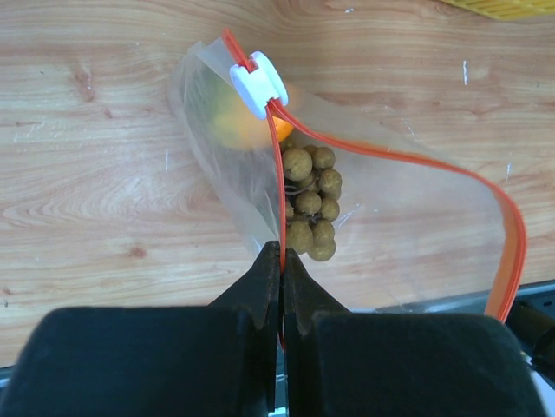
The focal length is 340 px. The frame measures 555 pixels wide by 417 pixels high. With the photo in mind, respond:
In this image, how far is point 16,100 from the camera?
29.7 centimetres

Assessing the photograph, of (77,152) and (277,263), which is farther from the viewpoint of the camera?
(77,152)

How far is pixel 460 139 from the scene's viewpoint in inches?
16.13

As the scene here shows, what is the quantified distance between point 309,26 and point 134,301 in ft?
1.129

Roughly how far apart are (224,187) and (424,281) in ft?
0.983

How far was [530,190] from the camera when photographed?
45.7 centimetres

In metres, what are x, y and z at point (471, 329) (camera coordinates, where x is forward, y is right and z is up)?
(0.034, 0.019, -0.012)

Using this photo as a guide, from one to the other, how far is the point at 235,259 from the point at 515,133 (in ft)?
1.260

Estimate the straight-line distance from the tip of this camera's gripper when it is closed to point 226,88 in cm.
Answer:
22.4

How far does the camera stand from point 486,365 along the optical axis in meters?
0.031

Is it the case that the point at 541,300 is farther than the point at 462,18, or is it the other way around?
the point at 541,300

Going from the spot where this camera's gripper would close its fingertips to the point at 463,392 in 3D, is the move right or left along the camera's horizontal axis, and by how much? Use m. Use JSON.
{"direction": "right", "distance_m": 0.017}

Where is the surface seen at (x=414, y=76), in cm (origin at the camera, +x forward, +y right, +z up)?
(37.4, 14.6, 15.0)

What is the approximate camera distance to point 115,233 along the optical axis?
0.349 meters

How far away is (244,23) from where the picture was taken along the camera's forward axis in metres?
0.321

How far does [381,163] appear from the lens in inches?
15.55

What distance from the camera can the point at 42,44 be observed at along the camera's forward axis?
29.1 cm

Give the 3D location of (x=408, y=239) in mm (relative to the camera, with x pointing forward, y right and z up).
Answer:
(433, 160, -36)

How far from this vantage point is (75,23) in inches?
11.48

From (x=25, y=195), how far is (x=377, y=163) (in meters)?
0.366

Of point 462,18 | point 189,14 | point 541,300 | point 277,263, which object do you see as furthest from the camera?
point 541,300

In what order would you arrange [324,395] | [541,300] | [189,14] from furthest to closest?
[541,300]
[189,14]
[324,395]

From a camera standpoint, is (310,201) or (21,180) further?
(21,180)

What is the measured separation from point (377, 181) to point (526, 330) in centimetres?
30.5

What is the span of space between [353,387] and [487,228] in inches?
20.00

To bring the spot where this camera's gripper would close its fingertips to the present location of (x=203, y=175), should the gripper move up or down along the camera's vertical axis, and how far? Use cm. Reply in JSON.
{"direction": "up", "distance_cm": 5.6}

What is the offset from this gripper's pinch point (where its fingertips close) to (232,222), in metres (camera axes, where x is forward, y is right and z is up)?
(0.225, -0.054, 0.006)
